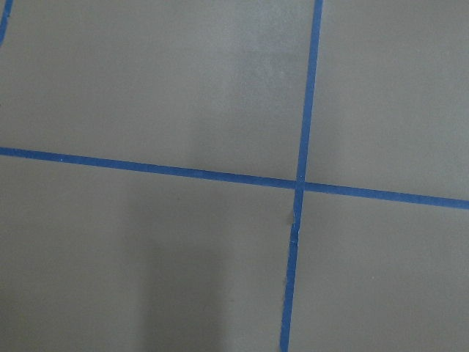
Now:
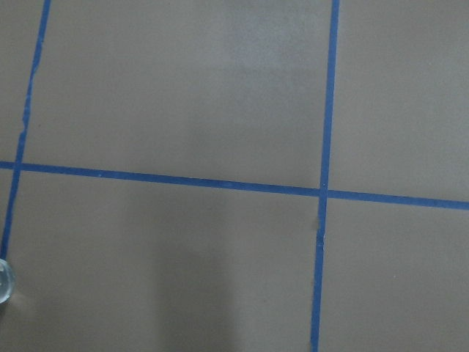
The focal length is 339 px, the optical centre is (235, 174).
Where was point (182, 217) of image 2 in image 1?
[148, 207]
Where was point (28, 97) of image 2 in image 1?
out of view
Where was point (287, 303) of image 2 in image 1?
[257, 302]
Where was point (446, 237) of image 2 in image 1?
[430, 237]
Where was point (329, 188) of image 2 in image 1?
[306, 180]
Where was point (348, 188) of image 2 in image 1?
[327, 180]
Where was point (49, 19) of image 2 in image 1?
out of view
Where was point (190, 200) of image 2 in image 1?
[156, 189]
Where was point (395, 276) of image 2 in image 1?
[374, 277]
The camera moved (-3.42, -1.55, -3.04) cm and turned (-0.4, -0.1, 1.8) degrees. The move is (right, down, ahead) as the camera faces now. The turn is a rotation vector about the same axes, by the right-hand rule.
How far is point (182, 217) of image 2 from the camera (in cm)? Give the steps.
In image 1: (148, 207)
Lens distortion: small
Without the rotation = (148, 207) rotated by (0.4, 0.1, -1.8) degrees = (150, 207)
Disparity in x = 150 - 182 = -32 px
Pixels from centre = 150 - 235 = -85 px
Depth = (focal length * move right - pixels from centre * move ahead) / disparity = (339 * (-3.42) - (-85) * (-3.04)) / (-32) = (-1159.38 - 258.4) / (-32) = -1417.78 / (-32) = 44.3 cm
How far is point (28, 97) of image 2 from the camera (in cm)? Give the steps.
In image 1: out of view, so can't triangulate
Depth: about 46.1 cm
